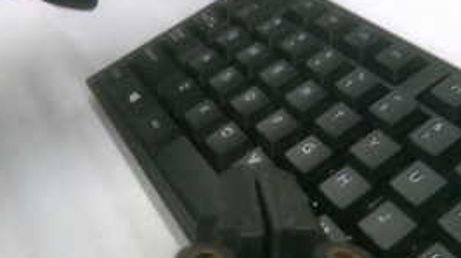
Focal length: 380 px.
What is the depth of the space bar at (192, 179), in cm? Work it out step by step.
True size ≈ 1.6 cm
Endpoints: (176, 191), (210, 167)
Size in pixels = √((210 − 176)² + (191 − 167)²) = 42 px
Distance = focal length × true size / size in pixels = 380 × 1.6 / 42 = 14.5 cm
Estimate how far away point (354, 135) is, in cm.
14.3
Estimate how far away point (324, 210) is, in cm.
13.2
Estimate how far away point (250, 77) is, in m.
0.18
